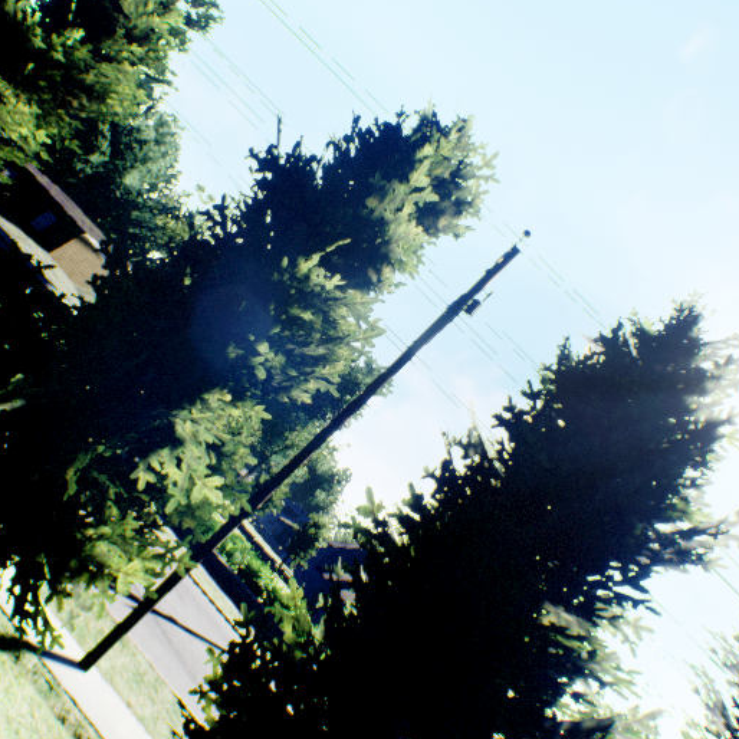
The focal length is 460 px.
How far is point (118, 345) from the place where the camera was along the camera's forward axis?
522cm

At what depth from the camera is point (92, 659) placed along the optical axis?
7.43 m

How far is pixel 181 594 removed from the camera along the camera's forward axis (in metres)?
15.3

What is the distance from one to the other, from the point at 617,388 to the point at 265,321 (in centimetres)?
502

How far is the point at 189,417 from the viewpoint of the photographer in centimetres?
545

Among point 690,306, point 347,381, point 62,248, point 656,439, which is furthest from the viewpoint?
point 347,381

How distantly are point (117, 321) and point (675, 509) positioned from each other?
7.14m

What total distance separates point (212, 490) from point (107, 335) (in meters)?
2.30

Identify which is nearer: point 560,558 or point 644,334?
point 560,558

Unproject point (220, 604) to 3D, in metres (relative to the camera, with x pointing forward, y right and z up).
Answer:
(18.36, -5.85, -9.05)

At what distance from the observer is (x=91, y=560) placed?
5.32 meters

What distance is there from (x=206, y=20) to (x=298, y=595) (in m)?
10.5

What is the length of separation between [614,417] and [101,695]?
8.78 meters

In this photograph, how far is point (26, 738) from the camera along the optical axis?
5.62 meters

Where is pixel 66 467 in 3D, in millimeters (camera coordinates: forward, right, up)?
(4361, -2904, -924)

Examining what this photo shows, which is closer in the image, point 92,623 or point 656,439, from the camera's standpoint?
point 656,439

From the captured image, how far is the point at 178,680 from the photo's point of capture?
10.4m

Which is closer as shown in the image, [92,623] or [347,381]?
[92,623]

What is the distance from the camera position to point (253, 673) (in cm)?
536

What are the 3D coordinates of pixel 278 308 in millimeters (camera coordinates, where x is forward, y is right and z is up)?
(5929, -1208, 822)

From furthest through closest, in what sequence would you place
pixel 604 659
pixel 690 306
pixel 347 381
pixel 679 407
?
1. pixel 347 381
2. pixel 690 306
3. pixel 679 407
4. pixel 604 659

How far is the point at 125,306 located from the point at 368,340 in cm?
329

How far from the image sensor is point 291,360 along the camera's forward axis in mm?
7032
